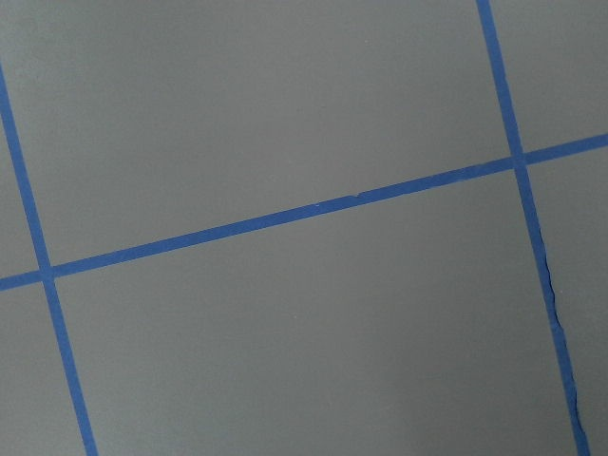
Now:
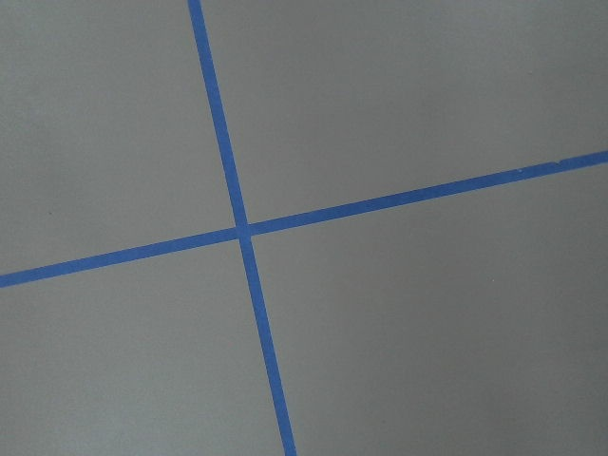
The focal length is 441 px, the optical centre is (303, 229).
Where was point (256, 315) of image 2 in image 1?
[63, 356]
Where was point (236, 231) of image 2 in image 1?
[39, 274]
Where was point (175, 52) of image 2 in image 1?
out of view
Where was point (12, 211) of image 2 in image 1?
out of view
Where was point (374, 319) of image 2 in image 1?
[179, 359]
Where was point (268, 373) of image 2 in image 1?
[77, 414]
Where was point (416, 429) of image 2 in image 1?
out of view
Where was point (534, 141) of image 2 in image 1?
[330, 174]
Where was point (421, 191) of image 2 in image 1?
[219, 229]
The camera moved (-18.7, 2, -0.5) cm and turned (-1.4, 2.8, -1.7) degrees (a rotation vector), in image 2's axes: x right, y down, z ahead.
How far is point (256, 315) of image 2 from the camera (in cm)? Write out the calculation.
Match in image 1: (63, 356)
Lens distortion: small
With the camera's turn undone = (63, 356) rotated by (1.4, -2.8, 1.7) degrees = (32, 340)
Shift in x = 32 - 256 = -224 px
Pixels from centre = 32 - 303 = -271 px
Depth = (focal length * move right - pixels from centre * move ahead) / shift = (441 * (-18.7) - (-271) * (-0.5)) / (-224) = (-8246.7 - 135.5) / (-224) = -8382.2 / (-224) = 37.4 cm
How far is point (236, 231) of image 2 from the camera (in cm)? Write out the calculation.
Match in image 1: (39, 274)
Lens distortion: small
With the camera's turn undone = (39, 274) rotated by (1.4, -2.8, 1.7) degrees = (8, 256)
Shift in x = 8 - 236 = -228 px
Pixels from centre = 8 - 303 = -295 px
Depth = (focal length * move right - pixels from centre * move ahead) / shift = (441 * (-18.7) - (-295) * (-0.5)) / (-228) = (-8246.7 - 147.5) / (-228) = -8394.2 / (-228) = 36.8 cm
